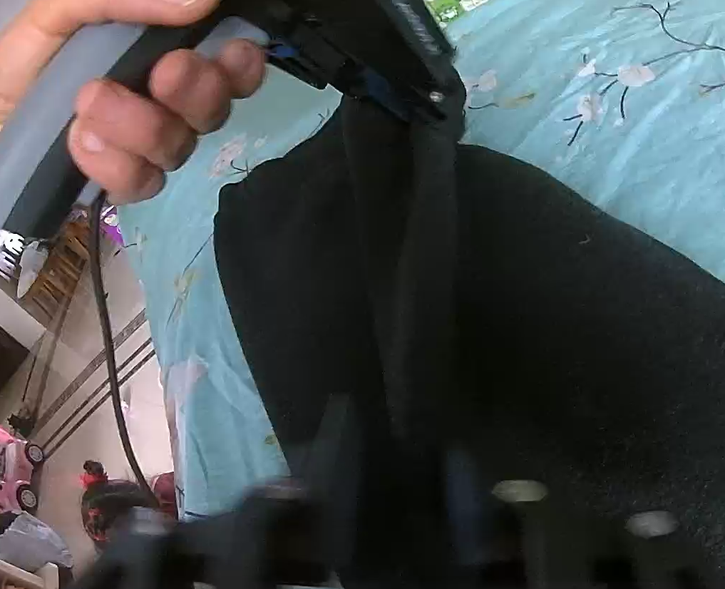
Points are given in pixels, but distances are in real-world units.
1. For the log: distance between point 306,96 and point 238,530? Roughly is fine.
46 centimetres
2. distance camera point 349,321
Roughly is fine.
19 centimetres
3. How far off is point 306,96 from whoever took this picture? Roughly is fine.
44 centimetres
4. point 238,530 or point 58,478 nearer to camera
point 238,530
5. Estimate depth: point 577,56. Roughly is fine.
24 centimetres
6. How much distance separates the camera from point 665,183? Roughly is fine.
15 centimetres
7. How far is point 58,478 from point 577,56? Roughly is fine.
285 centimetres
